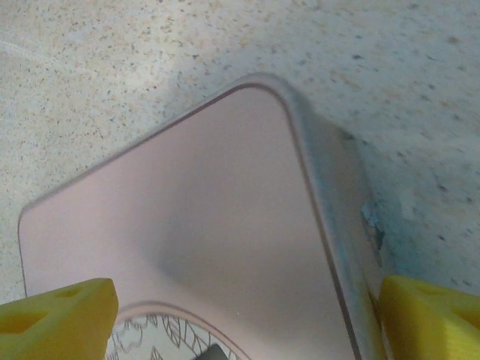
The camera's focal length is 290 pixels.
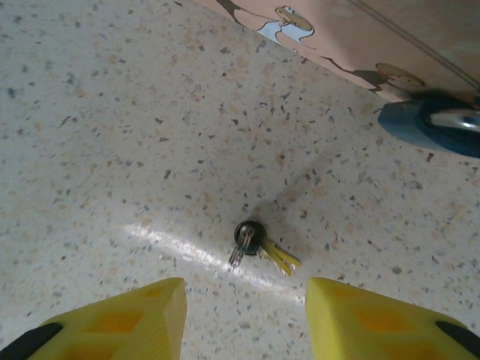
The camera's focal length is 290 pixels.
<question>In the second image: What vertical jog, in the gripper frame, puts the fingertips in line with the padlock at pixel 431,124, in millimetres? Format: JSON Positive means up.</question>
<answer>{"up_mm": 53}</answer>
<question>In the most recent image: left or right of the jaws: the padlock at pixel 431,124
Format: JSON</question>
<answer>{"answer": "right"}</answer>
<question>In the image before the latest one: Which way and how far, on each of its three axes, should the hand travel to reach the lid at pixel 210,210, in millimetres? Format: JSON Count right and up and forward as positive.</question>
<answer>{"right_mm": -13, "up_mm": 14, "forward_mm": 26}</answer>
